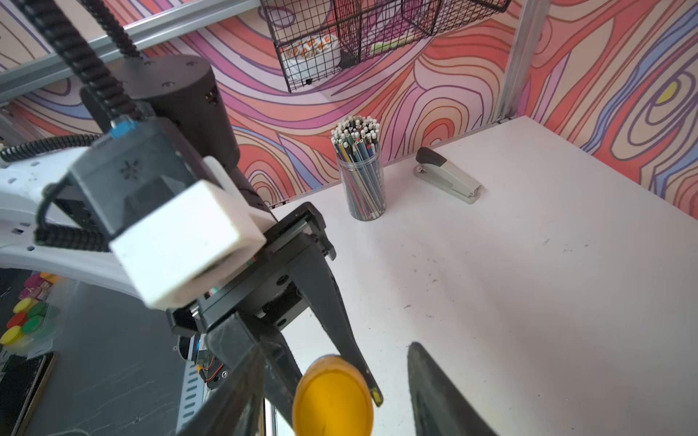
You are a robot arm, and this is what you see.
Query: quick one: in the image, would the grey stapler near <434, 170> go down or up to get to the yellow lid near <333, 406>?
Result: down
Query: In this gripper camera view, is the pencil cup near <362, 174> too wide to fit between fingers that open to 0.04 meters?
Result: yes
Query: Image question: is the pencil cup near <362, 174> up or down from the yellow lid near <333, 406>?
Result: up
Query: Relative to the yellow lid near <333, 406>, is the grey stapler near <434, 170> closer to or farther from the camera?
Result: farther
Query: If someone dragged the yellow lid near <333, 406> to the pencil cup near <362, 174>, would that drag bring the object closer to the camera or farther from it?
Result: farther
